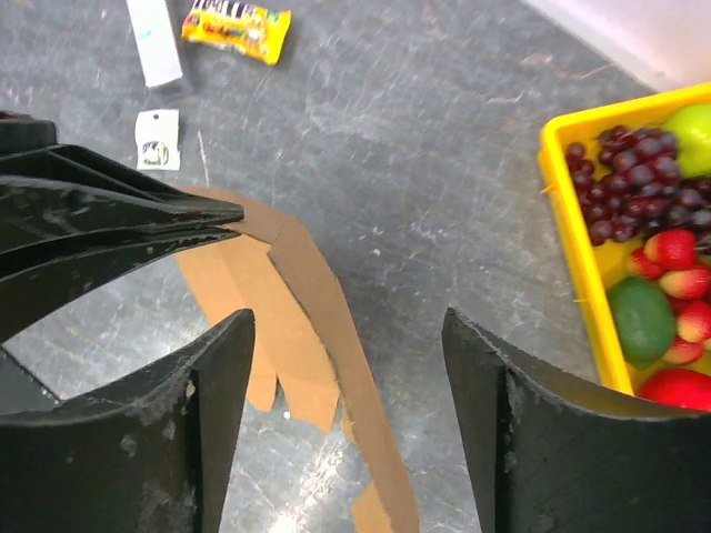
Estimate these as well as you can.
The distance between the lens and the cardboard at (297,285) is 18.3 centimeters.
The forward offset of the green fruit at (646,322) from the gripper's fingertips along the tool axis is 13.5 centimeters.
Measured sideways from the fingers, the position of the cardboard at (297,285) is 2.1 centimeters left.
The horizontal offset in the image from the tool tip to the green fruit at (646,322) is 28.3 centimeters right.
